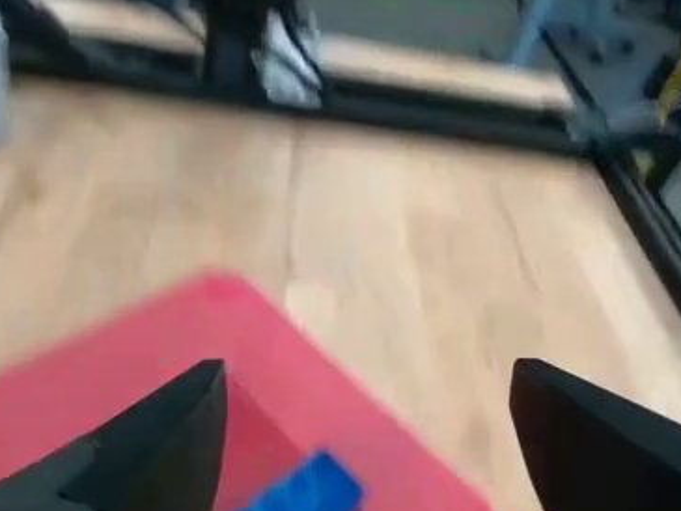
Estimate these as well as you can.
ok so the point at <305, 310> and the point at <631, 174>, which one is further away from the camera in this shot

point at <631, 174>

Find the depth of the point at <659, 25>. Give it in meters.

3.700

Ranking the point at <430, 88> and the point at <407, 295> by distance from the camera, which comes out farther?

point at <430, 88>

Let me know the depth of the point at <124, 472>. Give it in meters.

0.063

